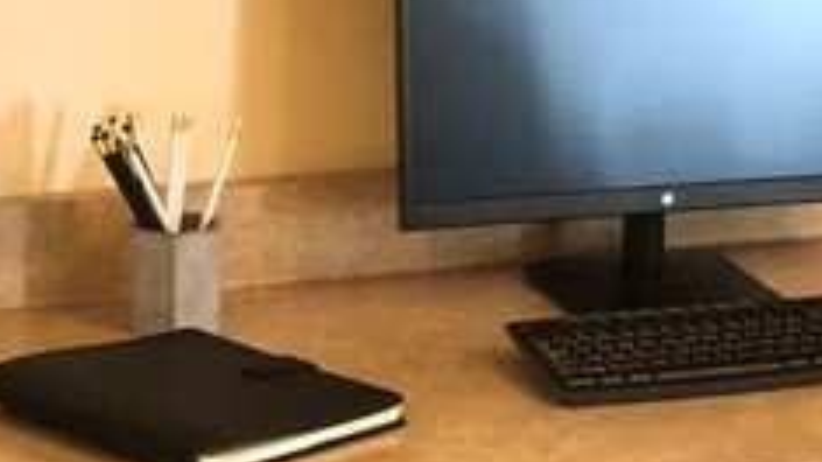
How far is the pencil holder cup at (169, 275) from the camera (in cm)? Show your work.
Edge pixels: (176, 232), (176, 329)
Real span: about 8.0 cm
Span in pixels = 329 - 232 = 97 px
Focal length: about 2820 px
Depth = focal length * real span / span in pixels = 2820 * 8.0 / 97 = 232.6 cm
